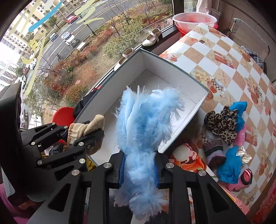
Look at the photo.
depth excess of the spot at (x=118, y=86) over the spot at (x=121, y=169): 21 centimetres
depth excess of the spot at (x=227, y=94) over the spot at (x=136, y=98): 15 centimetres
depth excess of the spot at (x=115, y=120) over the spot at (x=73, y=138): 19 centimetres
